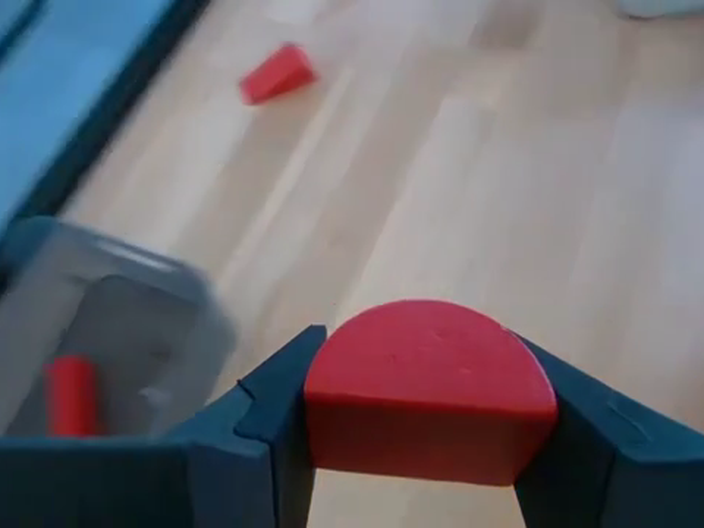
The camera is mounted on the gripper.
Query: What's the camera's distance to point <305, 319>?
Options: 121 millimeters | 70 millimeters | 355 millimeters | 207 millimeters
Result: 355 millimeters
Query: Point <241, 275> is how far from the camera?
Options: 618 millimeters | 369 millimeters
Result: 369 millimeters
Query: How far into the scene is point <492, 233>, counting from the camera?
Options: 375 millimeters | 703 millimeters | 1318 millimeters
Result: 375 millimeters
